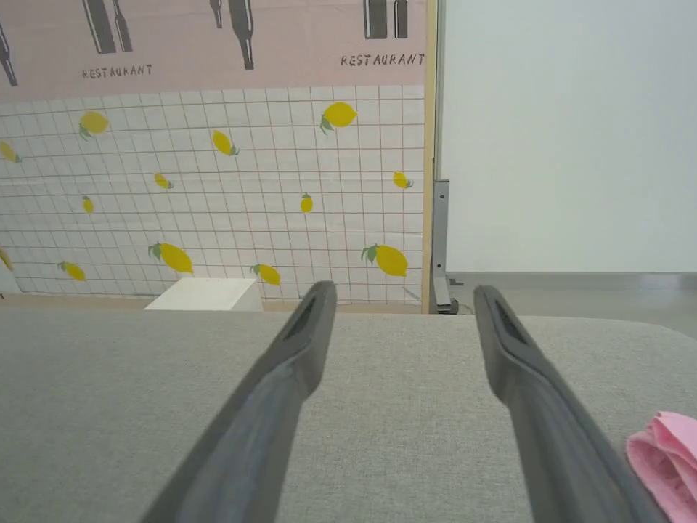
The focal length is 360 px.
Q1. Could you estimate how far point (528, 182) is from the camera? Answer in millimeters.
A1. 923mm

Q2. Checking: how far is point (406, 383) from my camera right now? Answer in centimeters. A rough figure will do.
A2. 32cm

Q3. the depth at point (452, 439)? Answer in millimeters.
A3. 264mm

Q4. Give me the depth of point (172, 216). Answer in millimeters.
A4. 975mm

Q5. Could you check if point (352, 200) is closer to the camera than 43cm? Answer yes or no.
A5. no

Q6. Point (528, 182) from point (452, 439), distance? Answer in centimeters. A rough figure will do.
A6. 85cm

